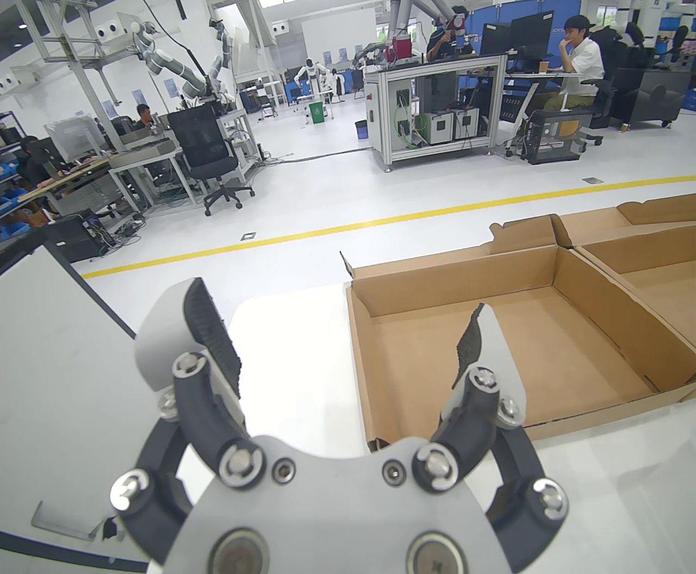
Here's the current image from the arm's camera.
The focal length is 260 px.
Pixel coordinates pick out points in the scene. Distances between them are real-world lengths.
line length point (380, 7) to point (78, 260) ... 6.04 meters.
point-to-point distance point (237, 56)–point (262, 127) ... 1.36 meters.
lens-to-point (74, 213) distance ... 2.49 meters.
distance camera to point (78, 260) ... 2.67 meters.
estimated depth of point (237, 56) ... 4.99 meters.
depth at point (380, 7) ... 4.19 meters.
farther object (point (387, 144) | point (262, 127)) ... Point (262, 127).
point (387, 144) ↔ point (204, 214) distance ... 2.21 meters.
